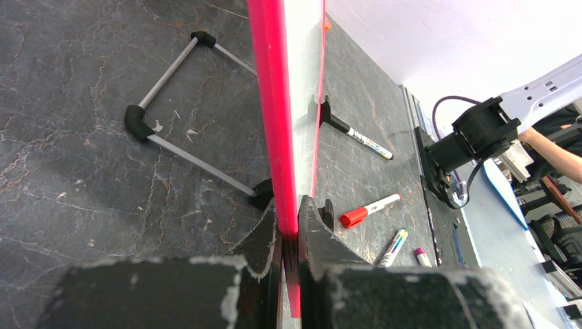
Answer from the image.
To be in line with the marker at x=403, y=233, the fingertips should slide 13 cm right.
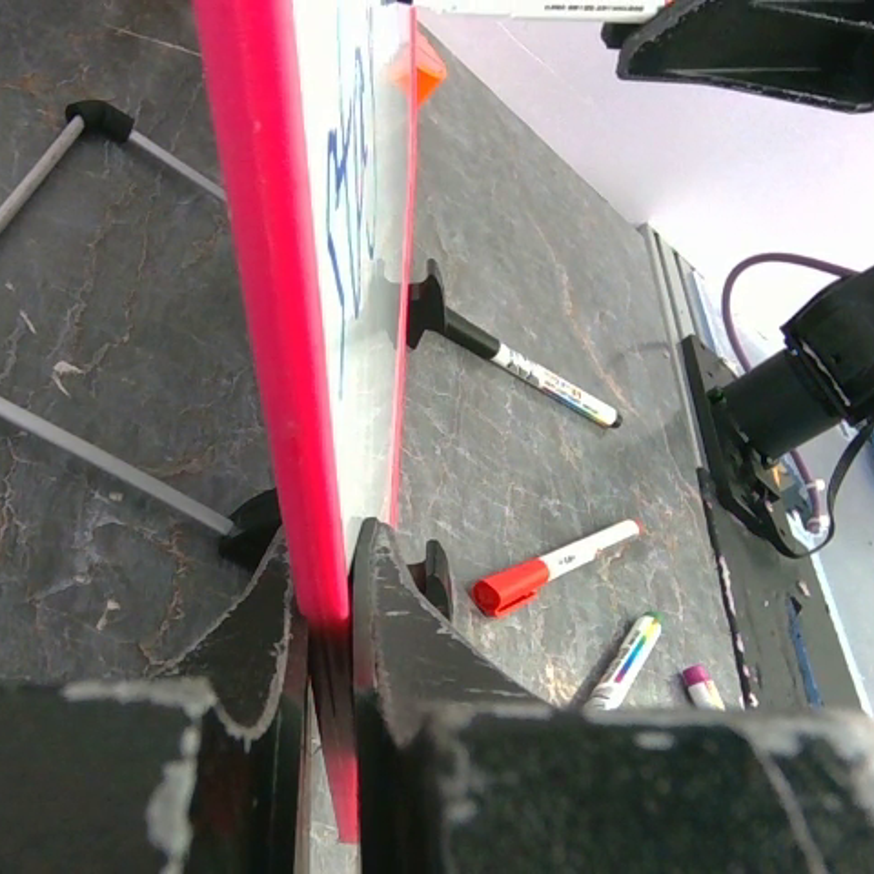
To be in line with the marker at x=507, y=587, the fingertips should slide 6 cm right.
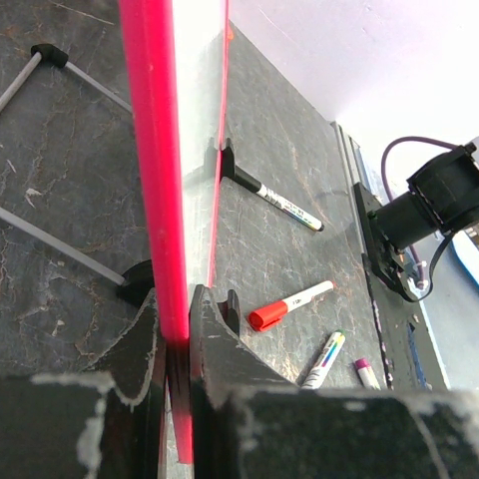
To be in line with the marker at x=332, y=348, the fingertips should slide 11 cm right.
